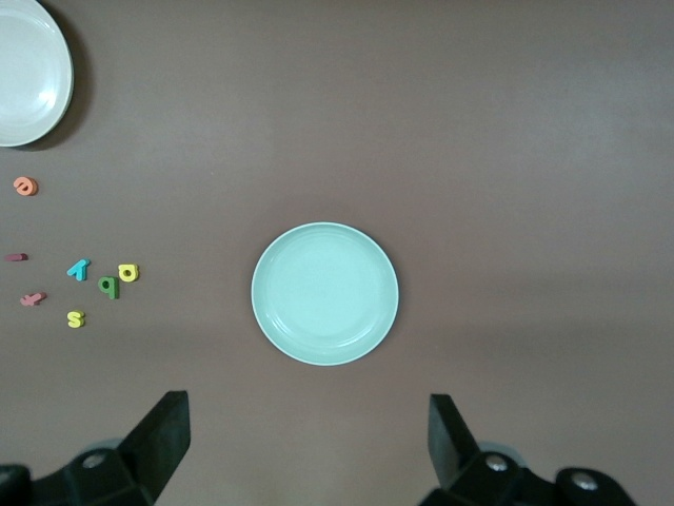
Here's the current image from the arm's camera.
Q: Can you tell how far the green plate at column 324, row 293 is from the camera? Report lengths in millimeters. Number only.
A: 568
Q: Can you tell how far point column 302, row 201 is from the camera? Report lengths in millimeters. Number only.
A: 554
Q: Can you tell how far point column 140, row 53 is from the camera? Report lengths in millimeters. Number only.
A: 533
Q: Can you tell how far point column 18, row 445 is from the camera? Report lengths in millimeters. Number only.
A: 645
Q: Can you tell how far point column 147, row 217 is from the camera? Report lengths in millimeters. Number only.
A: 570
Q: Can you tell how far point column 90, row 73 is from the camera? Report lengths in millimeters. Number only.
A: 541
